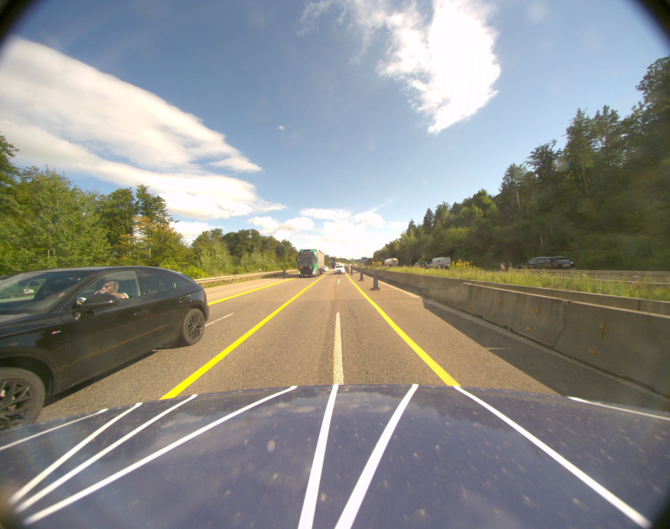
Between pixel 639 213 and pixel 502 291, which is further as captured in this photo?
pixel 639 213

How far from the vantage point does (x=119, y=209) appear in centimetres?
6131

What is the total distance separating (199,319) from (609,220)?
57.0 meters

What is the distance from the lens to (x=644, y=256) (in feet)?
73.9

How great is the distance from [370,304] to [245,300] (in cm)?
650

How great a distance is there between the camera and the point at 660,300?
3.90 m

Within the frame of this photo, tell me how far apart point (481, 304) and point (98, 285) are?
8.01 metres

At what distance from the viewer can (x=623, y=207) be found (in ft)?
116

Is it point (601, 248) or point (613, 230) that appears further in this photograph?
point (613, 230)

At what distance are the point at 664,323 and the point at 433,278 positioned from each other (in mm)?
8584

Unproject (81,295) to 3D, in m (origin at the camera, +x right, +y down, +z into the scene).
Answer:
(-3.33, 0.38, 3.07)

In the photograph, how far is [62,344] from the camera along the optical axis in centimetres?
261

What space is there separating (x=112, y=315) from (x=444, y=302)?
9.04m

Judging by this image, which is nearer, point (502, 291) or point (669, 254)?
point (502, 291)

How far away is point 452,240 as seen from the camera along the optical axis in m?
55.2

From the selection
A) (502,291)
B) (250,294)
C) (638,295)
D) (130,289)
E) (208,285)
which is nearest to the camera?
(130,289)

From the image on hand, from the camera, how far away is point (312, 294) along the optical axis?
1350 centimetres

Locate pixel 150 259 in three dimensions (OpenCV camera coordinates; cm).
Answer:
(-4416, -166, 5576)

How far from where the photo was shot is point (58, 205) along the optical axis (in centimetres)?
1968

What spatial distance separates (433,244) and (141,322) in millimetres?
66302

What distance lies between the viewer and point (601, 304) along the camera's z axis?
4377 mm

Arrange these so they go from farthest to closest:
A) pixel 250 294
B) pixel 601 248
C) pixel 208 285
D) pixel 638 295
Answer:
1. pixel 601 248
2. pixel 208 285
3. pixel 250 294
4. pixel 638 295

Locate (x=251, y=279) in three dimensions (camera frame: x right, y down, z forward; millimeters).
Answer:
(-10250, 1532, 28367)
